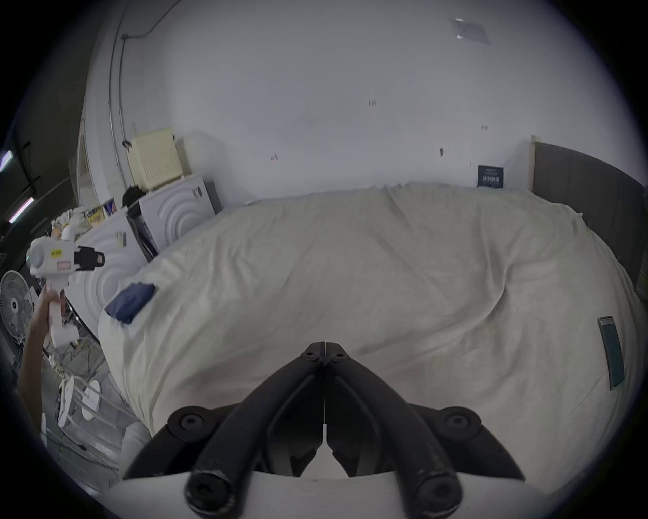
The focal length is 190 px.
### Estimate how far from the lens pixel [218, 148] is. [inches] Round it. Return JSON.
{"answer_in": 45}

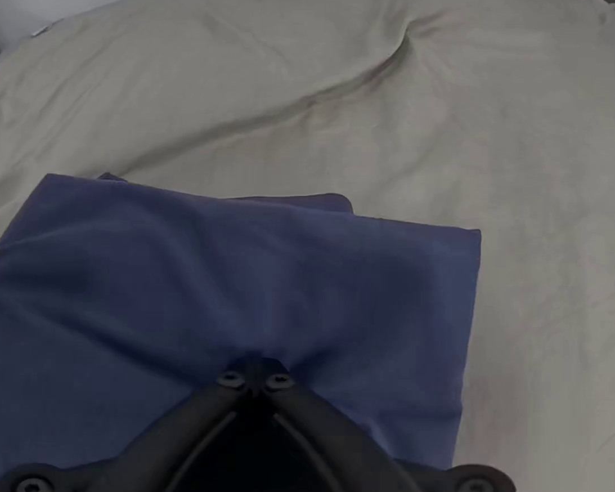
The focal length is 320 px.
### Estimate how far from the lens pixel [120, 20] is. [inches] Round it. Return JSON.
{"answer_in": 18}

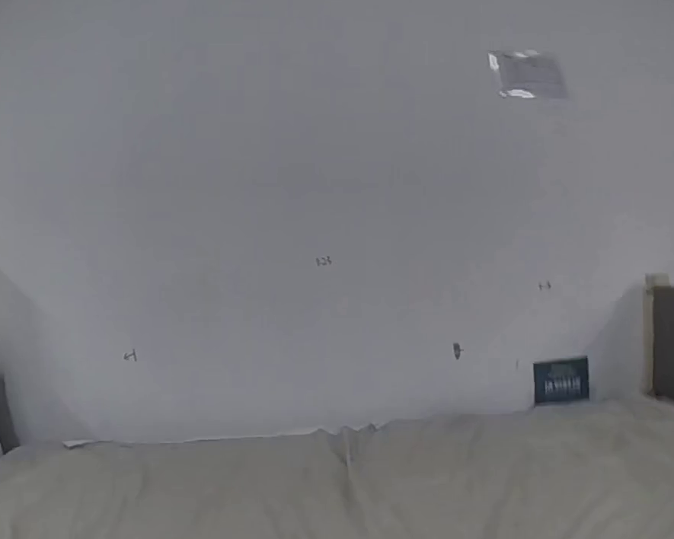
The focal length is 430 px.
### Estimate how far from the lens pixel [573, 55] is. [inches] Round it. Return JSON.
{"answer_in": 45}

